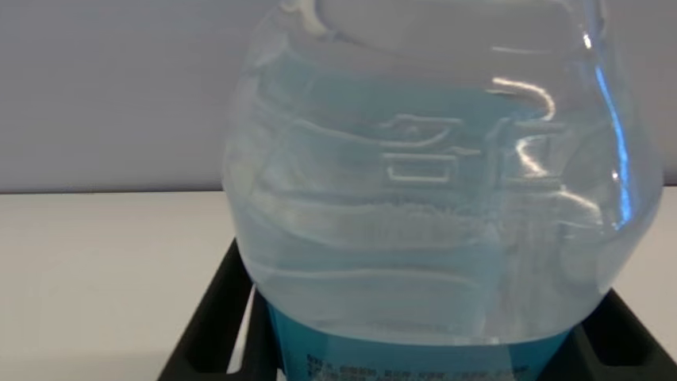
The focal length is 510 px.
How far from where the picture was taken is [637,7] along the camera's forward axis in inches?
7.65

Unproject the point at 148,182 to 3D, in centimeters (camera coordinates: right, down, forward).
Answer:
(-8.9, -0.3, 24.4)

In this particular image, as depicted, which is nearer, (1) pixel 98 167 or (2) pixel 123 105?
(2) pixel 123 105

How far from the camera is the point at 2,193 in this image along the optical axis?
0.245 metres

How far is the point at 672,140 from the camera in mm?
239

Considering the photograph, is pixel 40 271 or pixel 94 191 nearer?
pixel 40 271

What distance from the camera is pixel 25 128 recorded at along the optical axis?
0.222m

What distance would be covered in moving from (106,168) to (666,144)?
0.263m

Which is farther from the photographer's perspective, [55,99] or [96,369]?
[55,99]

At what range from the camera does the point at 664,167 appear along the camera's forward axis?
0.249 metres

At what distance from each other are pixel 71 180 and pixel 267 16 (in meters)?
0.123

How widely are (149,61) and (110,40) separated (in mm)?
15

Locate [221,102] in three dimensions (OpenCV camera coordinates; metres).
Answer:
(-0.048, -0.036, 0.218)

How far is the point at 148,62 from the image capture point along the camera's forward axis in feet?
0.667

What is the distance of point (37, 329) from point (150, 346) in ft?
0.142

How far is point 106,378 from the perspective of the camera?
17.7 centimetres

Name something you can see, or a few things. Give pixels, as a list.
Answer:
- bottle (440,180)

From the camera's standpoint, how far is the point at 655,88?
21.9 cm
